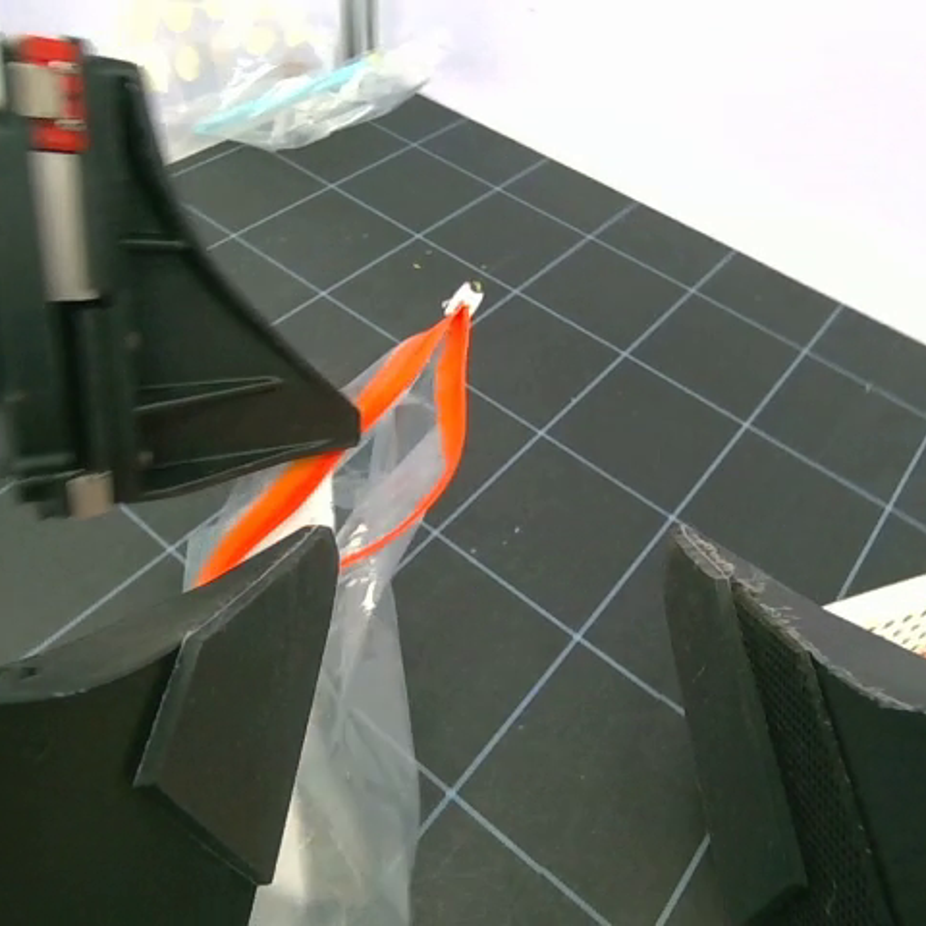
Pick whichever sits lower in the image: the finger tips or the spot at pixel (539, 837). The spot at pixel (539, 837).
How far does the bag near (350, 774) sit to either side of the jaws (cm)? Left: 7.4 centimeters.
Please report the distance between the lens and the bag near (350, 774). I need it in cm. Approx. 36.0 centimeters.
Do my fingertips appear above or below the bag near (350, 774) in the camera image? Above.
